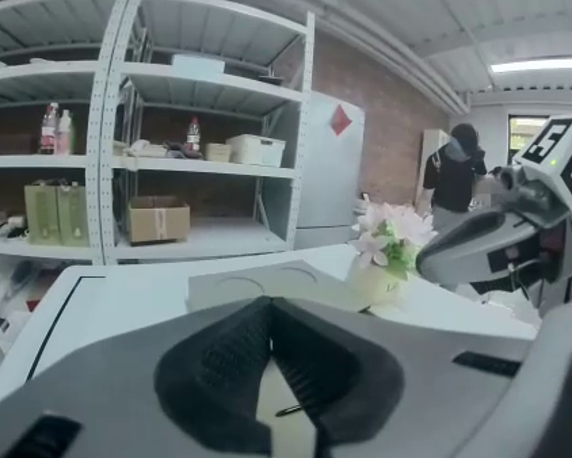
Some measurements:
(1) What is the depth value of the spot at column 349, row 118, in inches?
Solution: 47.8 in.
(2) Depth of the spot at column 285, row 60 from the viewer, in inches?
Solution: 56.5 in.
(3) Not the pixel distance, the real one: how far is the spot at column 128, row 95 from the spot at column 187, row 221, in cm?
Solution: 99.2 cm.
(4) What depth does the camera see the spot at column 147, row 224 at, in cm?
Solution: 80.0 cm.
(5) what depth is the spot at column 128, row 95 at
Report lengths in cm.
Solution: 92.9 cm.
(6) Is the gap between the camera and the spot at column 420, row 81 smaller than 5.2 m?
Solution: Yep.
